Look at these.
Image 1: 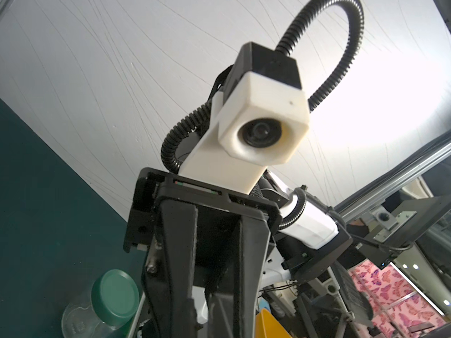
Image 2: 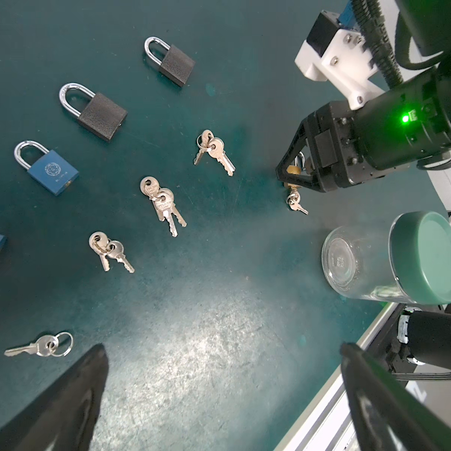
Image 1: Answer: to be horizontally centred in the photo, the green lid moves right.
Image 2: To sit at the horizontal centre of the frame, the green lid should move left.
